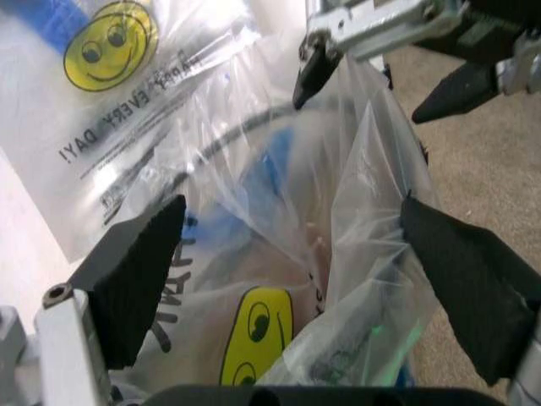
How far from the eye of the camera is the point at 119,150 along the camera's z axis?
1.223 feet

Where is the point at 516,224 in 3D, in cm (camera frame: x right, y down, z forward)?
(34.0, 2.1, 37.6)

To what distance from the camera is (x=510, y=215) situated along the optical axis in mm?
386

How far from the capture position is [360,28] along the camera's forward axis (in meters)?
0.120

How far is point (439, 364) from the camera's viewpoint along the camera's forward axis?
1.067 ft

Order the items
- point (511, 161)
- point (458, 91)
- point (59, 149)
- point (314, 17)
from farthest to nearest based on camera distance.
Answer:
point (511, 161), point (59, 149), point (458, 91), point (314, 17)

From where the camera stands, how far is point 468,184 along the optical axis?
0.440 m

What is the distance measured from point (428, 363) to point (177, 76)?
0.425m

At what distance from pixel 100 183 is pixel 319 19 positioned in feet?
1.093

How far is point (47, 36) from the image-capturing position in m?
0.313

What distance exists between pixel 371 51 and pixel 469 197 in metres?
0.408

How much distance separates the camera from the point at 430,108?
203 millimetres

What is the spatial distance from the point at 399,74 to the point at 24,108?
737mm

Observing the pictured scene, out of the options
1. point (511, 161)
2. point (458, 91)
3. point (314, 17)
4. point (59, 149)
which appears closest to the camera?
point (314, 17)

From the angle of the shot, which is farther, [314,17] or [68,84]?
[68,84]

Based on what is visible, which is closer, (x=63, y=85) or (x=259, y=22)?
(x=63, y=85)

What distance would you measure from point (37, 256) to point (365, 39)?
1.525 feet

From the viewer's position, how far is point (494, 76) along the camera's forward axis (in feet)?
0.541

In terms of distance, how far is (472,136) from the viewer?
487mm

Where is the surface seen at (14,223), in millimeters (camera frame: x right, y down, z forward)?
(-338, 19, 363)

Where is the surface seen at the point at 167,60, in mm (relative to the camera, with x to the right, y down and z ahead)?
(-137, -146, 370)
